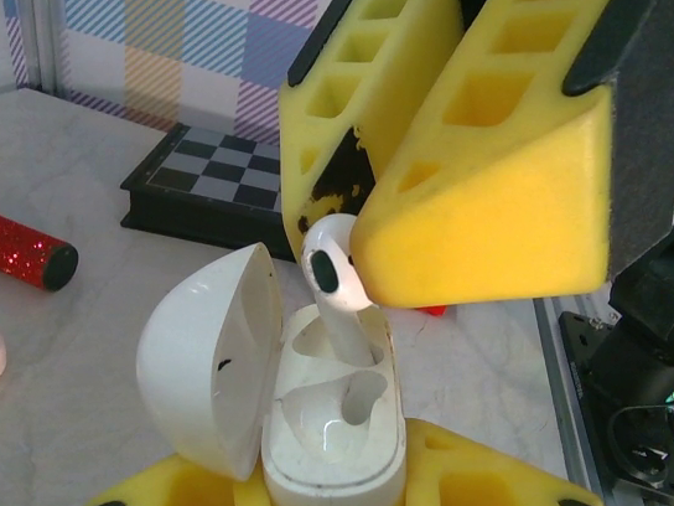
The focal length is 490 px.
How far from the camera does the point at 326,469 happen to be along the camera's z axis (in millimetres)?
60

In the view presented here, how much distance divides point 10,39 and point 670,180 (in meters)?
0.816

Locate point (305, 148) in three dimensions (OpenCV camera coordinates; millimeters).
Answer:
(-6, -19, 87)

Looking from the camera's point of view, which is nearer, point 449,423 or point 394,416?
point 394,416

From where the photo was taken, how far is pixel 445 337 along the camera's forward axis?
17.02 inches

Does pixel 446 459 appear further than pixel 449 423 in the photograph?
No

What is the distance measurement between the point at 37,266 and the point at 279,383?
0.343 metres

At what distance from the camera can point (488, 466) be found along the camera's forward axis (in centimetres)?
6.7

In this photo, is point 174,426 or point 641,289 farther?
point 641,289

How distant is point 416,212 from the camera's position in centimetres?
6.6

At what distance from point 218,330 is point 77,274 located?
1.249 feet

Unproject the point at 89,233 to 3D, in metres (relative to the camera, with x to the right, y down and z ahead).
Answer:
(-0.223, -0.017, 0.438)

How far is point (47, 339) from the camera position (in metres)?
0.330

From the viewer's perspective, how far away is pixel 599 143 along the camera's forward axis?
0.200 feet

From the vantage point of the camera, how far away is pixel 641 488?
0.335 m

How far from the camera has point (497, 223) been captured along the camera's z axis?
0.067 meters

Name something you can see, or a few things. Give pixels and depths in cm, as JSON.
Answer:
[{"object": "earbud", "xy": [327, 268], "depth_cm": 7.4}, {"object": "case", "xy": [327, 469], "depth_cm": 6.0}]

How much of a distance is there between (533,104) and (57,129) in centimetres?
65.7
